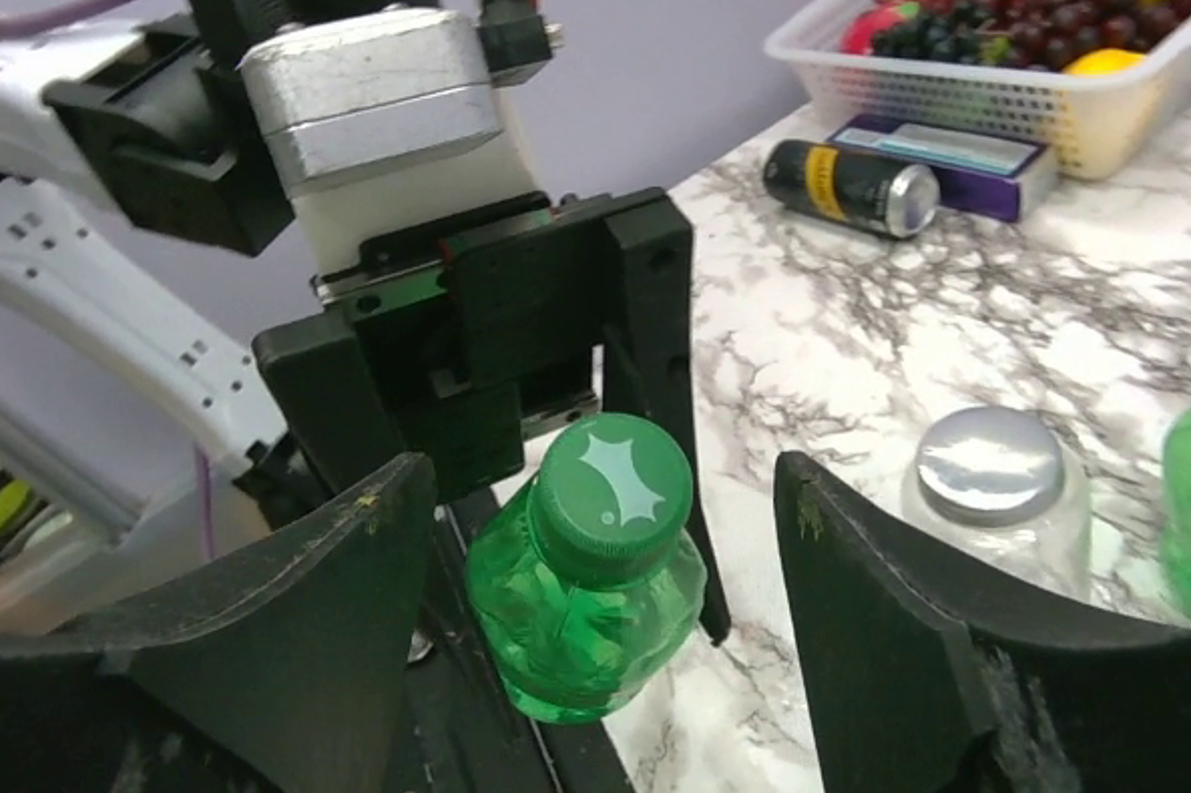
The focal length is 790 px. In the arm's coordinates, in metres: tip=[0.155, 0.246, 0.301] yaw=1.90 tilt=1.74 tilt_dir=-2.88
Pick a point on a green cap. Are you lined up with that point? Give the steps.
Green cap: pixel (613, 488)
Going straight down, the gripper lands at: (601, 471)
Error right in the image: about 0.002 m
Error up in the image: about -0.004 m
Image right, in the arm's axes = (cos(yaw), sin(yaw)) = (cos(1.90), sin(1.90)) = (-0.323, 0.946)
Image up, in the arm's axes = (-sin(yaw), cos(yaw)) = (-0.946, -0.323)
Move = error right * image right + error up * image up = 0.002 * (-0.323, 0.946) + (-0.004) * (-0.946, -0.323) = (0.003, 0.003) m
New position = tip + move = (0.155, 0.246) + (0.003, 0.003) = (0.158, 0.249) m
Distance to move = sqrt(0.003^2 + 0.003^2) = 0.004 m
Lined up (within 0.02 m)? 0.004 < 0.02, so yes
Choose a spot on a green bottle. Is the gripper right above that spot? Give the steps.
Green bottle: pixel (585, 573)
Going straight down, the gripper lands at: (601, 471)
Error right in the image: about -0.008 m
Error up in the image: about -0.012 m
Image right, in the arm's axes = (cos(yaw), sin(yaw)) = (cos(1.90), sin(1.90)) = (-0.323, 0.946)
Image up, in the arm's axes = (-sin(yaw), cos(yaw)) = (-0.946, -0.323)
Move = error right * image right + error up * image up = -0.008 * (-0.323, 0.946) + (-0.012) * (-0.946, -0.323) = (0.014, -0.004) m
New position = tip + move = (0.155, 0.246) + (0.014, -0.004) = (0.169, 0.242) m
Distance to move = sqrt(0.014^2 + (-0.004)^2) = 0.015 m
Lined up (within 0.02 m)? 0.015 < 0.02, so yes
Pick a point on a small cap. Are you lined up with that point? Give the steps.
Small cap: pixel (987, 462)
Going straight down, the gripper lands at: (601, 471)
Error right in the image: about 0.093 m
Error up in the image: about 0.108 m
Image right, in the arm's axes = (cos(yaw), sin(yaw)) = (cos(1.90), sin(1.90)) = (-0.323, 0.946)
Image up, in the arm's axes = (-sin(yaw), cos(yaw)) = (-0.946, -0.323)
Move = error right * image right + error up * image up = 0.093 * (-0.323, 0.946) + 0.108 * (-0.946, -0.323) = (-0.132, 0.053) m
New position = tip + move = (0.155, 0.246) + (-0.132, 0.053) = (0.023, 0.299) m
Distance to move = sqrt((-0.132)^2 + 0.053^2) = 0.142 m
Lined up (within 0.02 m)? 0.142 >= 0.02, so no
